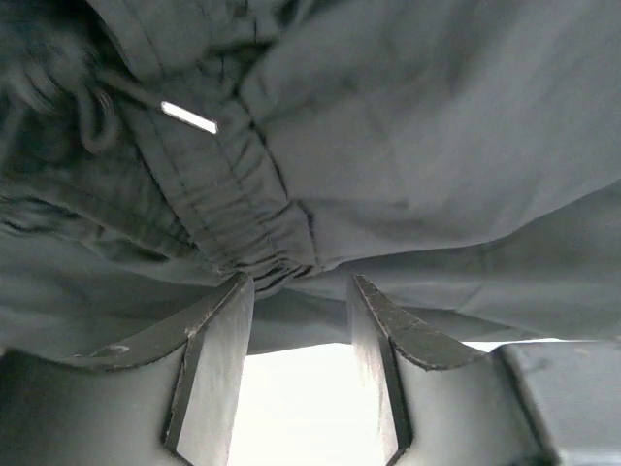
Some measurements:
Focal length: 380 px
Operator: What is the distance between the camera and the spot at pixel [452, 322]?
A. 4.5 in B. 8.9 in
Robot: B
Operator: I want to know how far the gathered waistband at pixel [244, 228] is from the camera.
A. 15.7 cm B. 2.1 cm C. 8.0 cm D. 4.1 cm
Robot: A
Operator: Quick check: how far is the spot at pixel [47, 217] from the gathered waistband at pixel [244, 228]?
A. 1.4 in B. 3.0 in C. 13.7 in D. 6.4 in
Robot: B
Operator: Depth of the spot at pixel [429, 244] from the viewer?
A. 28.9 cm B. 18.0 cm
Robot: B
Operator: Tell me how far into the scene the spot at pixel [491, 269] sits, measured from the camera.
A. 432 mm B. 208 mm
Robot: B
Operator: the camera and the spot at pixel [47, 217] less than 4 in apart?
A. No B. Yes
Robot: A
